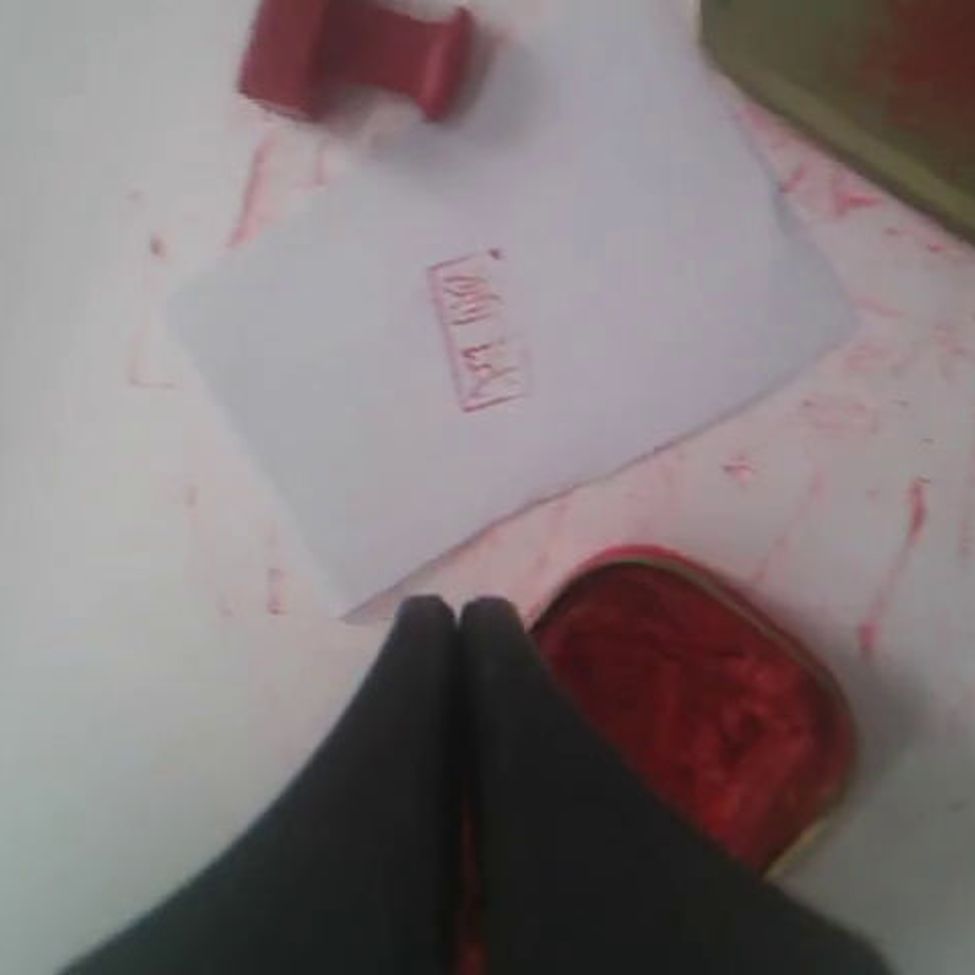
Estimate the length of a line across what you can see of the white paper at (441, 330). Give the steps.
Physical size ≈ 14.8 cm
Opposite edges: (251, 444), (746, 149)
Size in the image = √((746 - 251)² + (444 - 149)²) = 576 px
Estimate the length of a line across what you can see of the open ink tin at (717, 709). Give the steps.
Physical size ≈ 7.7 cm
Opposite edges: (568, 585), (832, 805)
Size in the image = √((832 - 568)² + (805 - 585)²) = 344 px
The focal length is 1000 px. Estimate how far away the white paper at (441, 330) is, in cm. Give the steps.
Depth = focal length × physical size / size in the image = 1000 × 14.8 / 576 = 25.7 cm
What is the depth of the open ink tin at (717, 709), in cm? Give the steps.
Depth = focal length × physical size / size in the image = 1000 × 7.7 / 344 = 22.4 cm
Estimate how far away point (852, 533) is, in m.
0.244
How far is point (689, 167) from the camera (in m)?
0.244
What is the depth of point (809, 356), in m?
0.242
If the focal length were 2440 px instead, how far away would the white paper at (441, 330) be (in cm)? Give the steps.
Depth = focal length × physical size / size in the image = 2440 × 14.8 / 576 = 62.7 cm
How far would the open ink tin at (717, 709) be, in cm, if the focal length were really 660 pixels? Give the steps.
Depth = focal length × physical size / size in the image = 660 × 7.7 / 344 = 14.8 cm
